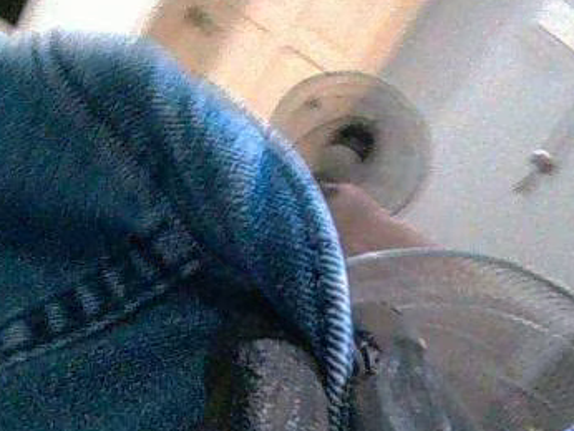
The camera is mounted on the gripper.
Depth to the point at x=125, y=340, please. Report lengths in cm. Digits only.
10.5
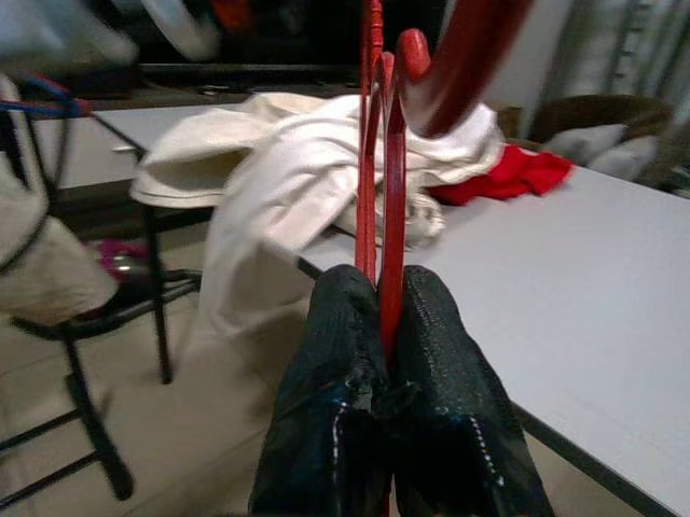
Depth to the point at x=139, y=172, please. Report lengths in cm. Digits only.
48.4
